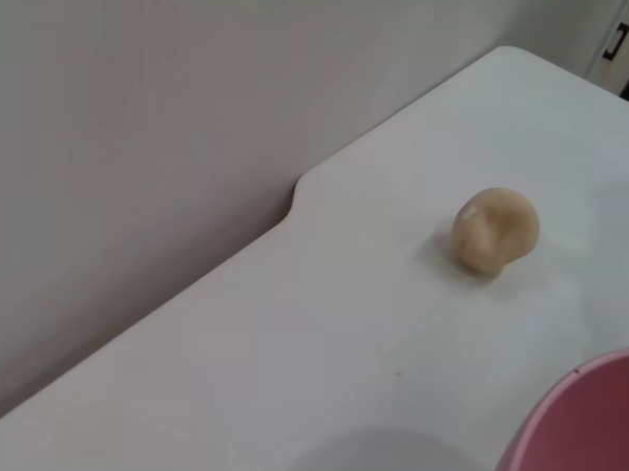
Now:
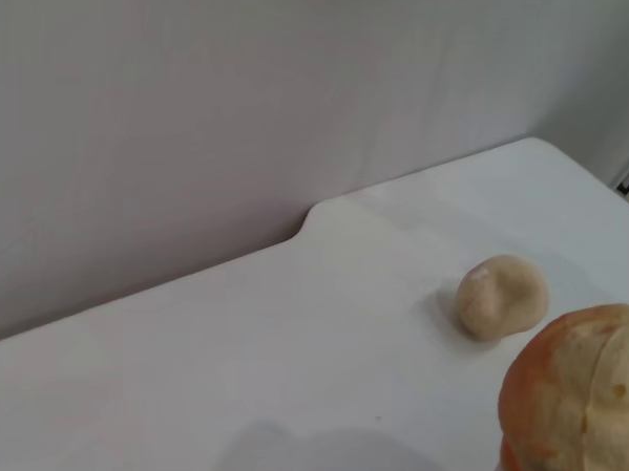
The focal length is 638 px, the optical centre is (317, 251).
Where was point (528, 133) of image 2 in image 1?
[497, 42]
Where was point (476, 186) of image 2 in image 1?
[453, 114]
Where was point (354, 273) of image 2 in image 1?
[352, 237]
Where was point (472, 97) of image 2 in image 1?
[430, 29]
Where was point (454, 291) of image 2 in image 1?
[448, 232]
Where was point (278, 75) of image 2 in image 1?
[235, 77]
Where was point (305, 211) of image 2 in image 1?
[292, 184]
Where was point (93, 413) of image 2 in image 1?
[146, 432]
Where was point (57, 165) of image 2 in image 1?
[54, 224]
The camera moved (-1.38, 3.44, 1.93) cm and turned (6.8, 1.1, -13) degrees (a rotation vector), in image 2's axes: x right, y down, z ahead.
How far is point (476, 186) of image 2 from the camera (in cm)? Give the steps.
Match in image 1: (453, 114)
Lens distortion: small
Without the rotation = (453, 114) rotated by (-6.8, -1.1, 13) degrees = (457, 223)
Disparity in y = 223 - 186 = 37 px
Pixels from centre = 223 - 251 = -28 px
Depth = (focal length · move down - pixels from centre · move ahead) / disparity = (638 · 3.44 - (-28) · 1.93) / 37 = (2194.72 - (-54.04)) / 37 = 2248.76 / 37 = 60.8 cm
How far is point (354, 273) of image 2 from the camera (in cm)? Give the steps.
Match in image 1: (352, 237)
Lens distortion: small
Without the rotation = (352, 237) rotated by (-6.8, -1.1, 13) degrees = (334, 319)
Disparity in y = 319 - 273 = 46 px
Pixels from centre = 319 - 251 = 68 px
Depth = (focal length · move down - pixels from centre · move ahead) / disparity = (638 · 3.44 - 68 · 1.93) / 46 = (2194.72 - 131.24) / 46 = 2063.48 / 46 = 44.9 cm
